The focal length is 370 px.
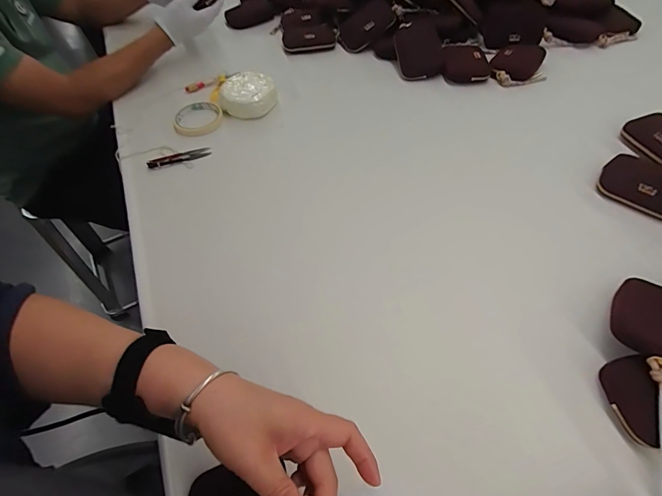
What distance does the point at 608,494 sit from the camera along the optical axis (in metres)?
0.338

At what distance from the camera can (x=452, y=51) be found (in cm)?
75.5

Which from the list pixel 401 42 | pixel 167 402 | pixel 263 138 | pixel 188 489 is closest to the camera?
pixel 167 402

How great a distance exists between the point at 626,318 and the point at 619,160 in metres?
0.277

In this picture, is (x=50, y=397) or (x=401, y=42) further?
(x=401, y=42)

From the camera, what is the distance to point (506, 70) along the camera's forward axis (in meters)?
0.725

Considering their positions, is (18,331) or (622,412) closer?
(18,331)

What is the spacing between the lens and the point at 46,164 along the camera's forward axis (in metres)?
0.817

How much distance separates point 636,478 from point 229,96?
0.756 m

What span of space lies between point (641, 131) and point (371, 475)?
2.192ft

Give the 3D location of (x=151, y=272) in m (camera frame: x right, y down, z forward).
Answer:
(-0.360, 0.050, 0.746)

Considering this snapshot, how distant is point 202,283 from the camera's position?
0.764 m

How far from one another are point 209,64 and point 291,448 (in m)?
0.831

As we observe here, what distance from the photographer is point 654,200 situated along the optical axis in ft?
1.711

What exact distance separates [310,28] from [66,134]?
0.585 m

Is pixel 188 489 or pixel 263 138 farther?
pixel 263 138

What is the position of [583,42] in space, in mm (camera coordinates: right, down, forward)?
(546, -446, 804)

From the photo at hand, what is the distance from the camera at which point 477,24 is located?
2.719ft

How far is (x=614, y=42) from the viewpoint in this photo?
0.802 meters

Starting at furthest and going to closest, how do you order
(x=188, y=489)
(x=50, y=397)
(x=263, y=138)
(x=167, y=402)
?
(x=263, y=138) → (x=188, y=489) → (x=50, y=397) → (x=167, y=402)

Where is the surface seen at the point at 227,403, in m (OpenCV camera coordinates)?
(-0.074, 0.112, 0.266)

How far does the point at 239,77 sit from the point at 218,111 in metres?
0.081

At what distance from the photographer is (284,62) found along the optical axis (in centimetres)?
83.0
